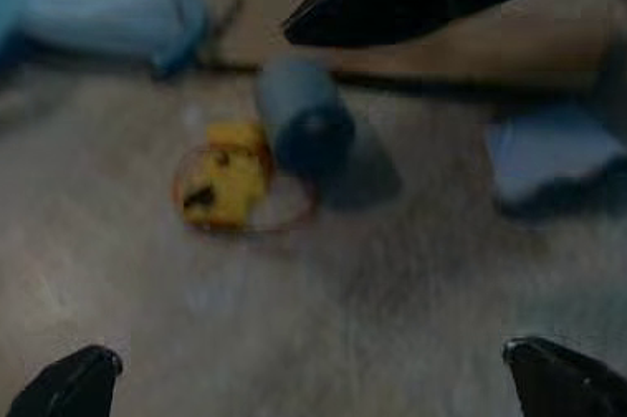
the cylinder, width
27 millimetres wide.
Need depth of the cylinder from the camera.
Estimated at 223 millimetres.
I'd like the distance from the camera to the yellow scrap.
Estimated at 241 millimetres.
